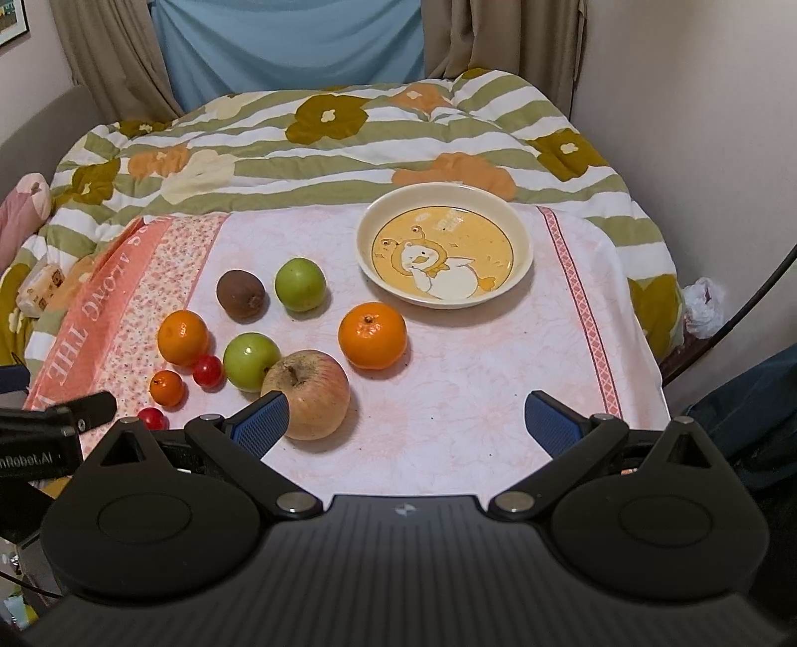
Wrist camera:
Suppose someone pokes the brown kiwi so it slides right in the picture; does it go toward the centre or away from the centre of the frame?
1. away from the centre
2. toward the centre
2
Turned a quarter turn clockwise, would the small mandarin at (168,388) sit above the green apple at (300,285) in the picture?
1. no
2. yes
2
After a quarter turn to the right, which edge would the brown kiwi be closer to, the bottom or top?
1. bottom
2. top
2
